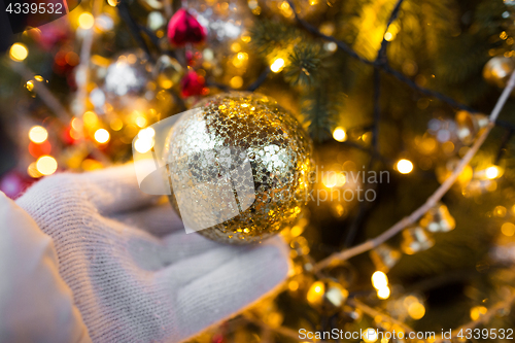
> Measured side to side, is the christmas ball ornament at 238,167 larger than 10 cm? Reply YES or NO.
NO
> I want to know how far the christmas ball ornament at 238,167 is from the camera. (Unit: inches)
7.5 in
